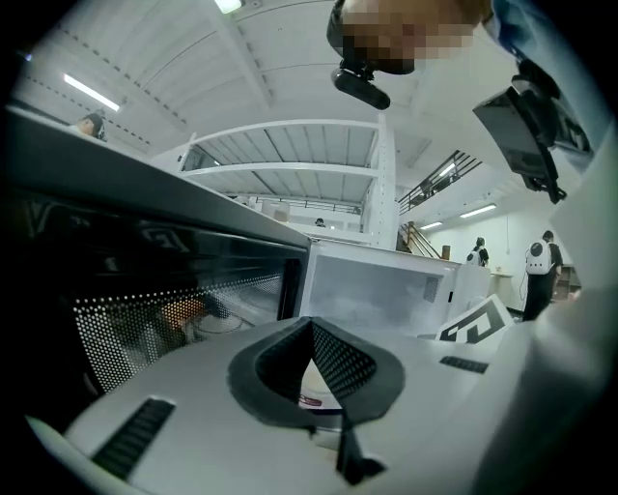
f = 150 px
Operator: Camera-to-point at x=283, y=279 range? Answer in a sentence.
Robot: Its depth is about 219 millimetres.
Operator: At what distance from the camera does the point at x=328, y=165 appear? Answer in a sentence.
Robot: The camera is 853 millimetres from the point at x=328, y=165.
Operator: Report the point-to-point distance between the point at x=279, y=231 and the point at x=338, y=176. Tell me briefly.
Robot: Straight line: 976 millimetres.
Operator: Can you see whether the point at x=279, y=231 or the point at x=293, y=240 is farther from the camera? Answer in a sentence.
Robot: It's the point at x=293, y=240.
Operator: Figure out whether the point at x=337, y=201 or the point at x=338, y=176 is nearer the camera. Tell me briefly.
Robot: The point at x=338, y=176, I think.
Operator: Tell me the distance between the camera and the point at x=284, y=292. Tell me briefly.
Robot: Around 227 millimetres.
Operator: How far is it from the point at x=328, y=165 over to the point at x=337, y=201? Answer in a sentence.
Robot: That's roughly 612 millimetres.
